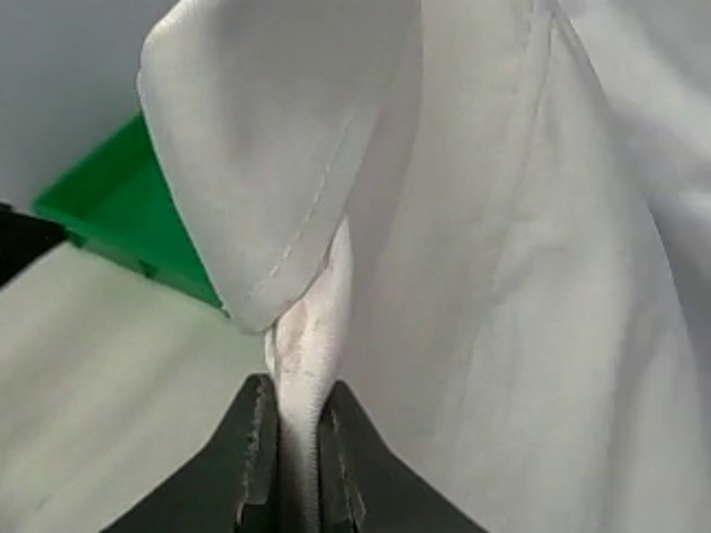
**Question:** Depth to the surface at x=216, y=9, please. A rough figure will do. Tell me briefly.
**Answer:** 12 cm or so.

**Question:** the depth at the surface at x=341, y=297? A rough figure will do. Tell me briefly.
**Answer:** Approximately 13 cm.

**Question:** What is the depth separation between the surface at x=99, y=466 and the surface at x=25, y=93, the farther of the two? A rough figure will do. Tell me briefly.
**Answer:** The surface at x=25, y=93 sits 22 cm further back.

**Question:** How far from the camera would you say the surface at x=58, y=316 is? A rough figure will do. Tell me briefly.
**Answer:** Roughly 89 cm from the viewpoint.

